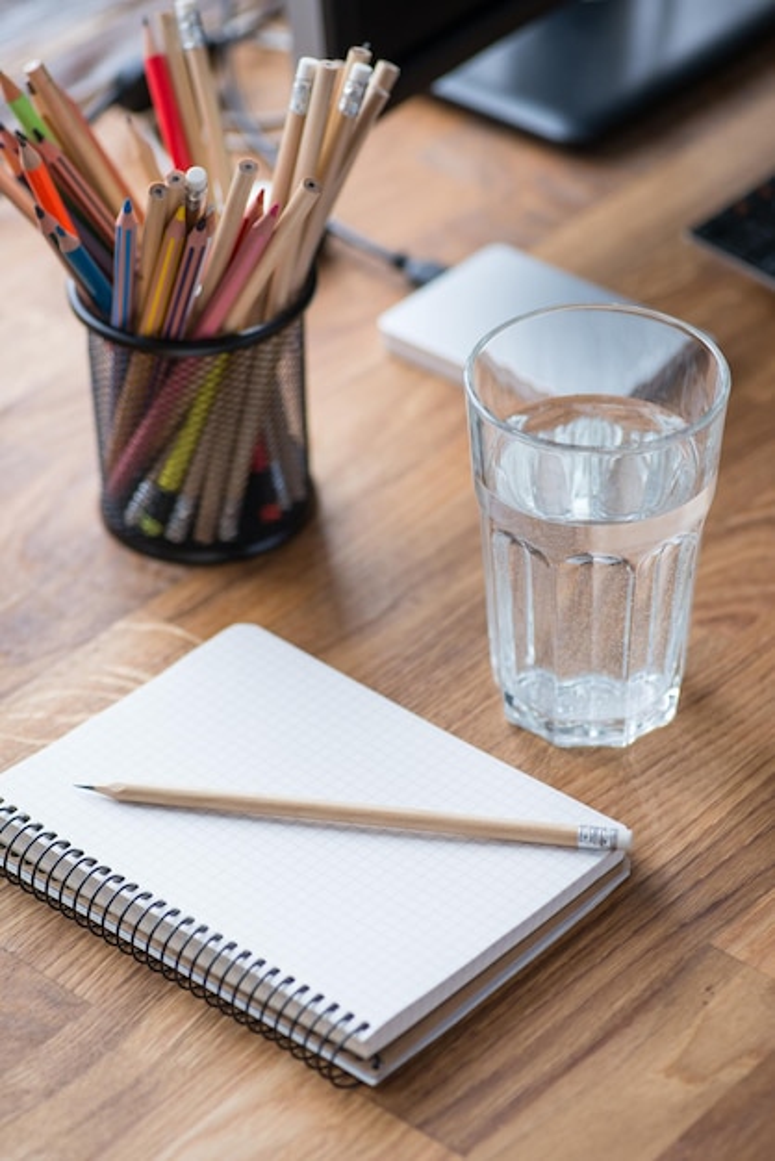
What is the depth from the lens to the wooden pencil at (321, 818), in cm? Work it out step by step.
Opposite edges: (94, 793), (631, 842)
Physical span across the line of sight ≈ 17.8 cm
Span in the image = √((631 − 94)² + (842 − 793)²) = 539 px
Focal length ≈ 3260 px
Depth = focal length × physical span / span in the image = 3260 × 17.8 / 539 = 107.7 cm
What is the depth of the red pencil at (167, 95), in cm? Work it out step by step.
Opposite edges: (144, 20), (182, 172)
Physical span across the line of sight ≈ 5.6 cm
Span in the image = √((182 − 144)² + (172 − 20)²) = 157 px
Depth = focal length × physical span / span in the image = 3260 × 5.6 / 157 = 116.3 cm
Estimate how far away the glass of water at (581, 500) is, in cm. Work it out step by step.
Opposite edges: (595, 306), (595, 747)
Physical span across the line of sight ≈ 15.1 cm
Span in the image = 747 − 306 = 441 px
Depth = focal length × physical span / span in the image = 3260 × 15.1 / 441 = 111.6 cm
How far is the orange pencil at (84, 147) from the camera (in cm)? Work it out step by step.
Opposite edges: (28, 63), (120, 208)
Physical span across the line of sight ≈ 6.0 cm
Span in the image = √((120 − 28)² + (208 − 63)²) = 172 px
Depth = focal length × physical span / span in the image = 3260 × 6.0 / 172 = 113.7 cm
